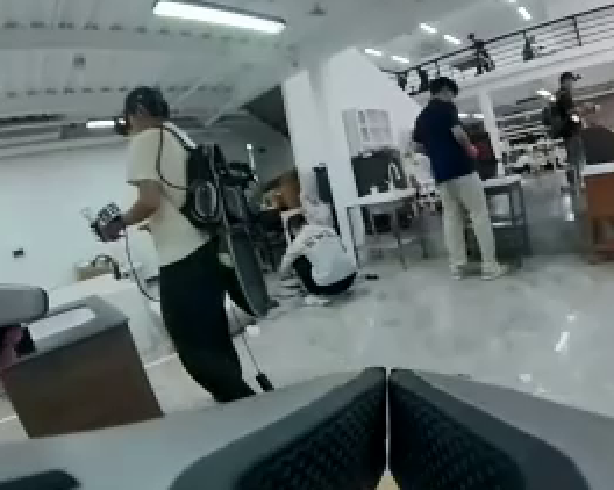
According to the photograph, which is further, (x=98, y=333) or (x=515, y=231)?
(x=515, y=231)

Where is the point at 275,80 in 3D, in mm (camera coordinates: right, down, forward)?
(-514, -2316, 4729)

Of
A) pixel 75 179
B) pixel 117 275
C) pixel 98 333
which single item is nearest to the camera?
pixel 98 333

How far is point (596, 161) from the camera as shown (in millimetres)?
2323

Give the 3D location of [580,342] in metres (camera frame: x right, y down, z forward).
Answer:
(1.391, 0.564, 1.477)

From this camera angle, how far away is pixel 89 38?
287.9 cm

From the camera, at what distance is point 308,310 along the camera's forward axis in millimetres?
3229

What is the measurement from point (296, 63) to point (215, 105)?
1831mm

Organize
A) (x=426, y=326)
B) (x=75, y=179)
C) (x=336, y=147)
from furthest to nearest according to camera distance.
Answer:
(x=75, y=179) → (x=336, y=147) → (x=426, y=326)

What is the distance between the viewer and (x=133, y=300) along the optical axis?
317.3 cm

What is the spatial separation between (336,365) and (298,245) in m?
1.351

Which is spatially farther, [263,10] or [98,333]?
[263,10]

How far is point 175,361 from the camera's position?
2777 mm

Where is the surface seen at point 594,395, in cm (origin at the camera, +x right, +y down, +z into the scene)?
(113.6, 67.6, 110.7)

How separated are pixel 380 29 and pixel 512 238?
269.7cm

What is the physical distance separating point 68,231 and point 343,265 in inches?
183.12

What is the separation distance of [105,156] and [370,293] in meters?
4.835

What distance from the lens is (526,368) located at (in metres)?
1.475

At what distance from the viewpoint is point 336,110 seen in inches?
171.62

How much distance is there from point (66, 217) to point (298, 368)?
4.961 m

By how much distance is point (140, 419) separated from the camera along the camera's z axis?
1275 millimetres

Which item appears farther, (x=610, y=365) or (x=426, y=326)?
(x=426, y=326)

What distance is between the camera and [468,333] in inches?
78.63
